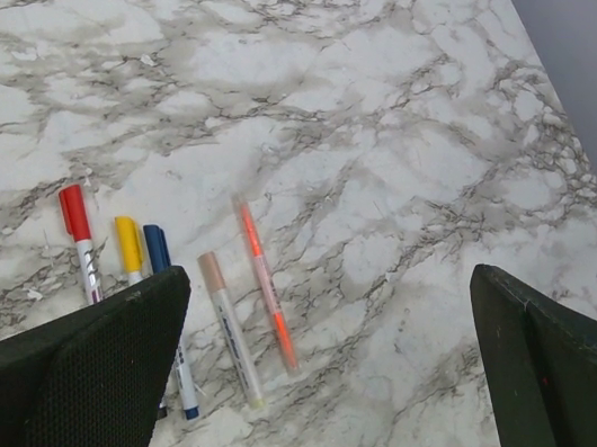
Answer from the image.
The orange pen at x=260, y=266 lies to the gripper's left.
Only counting the approach direction, the orange pen at x=260, y=266 is forward of the fingertip plane by 142mm.
The distance from the fingertips to the yellow-capped pen at x=128, y=238 is 255mm.
In this image, the red-capped pen at x=72, y=198 sits on the gripper's left.
Along the camera's viewing axis, the red-capped pen at x=72, y=198 is 341mm out.
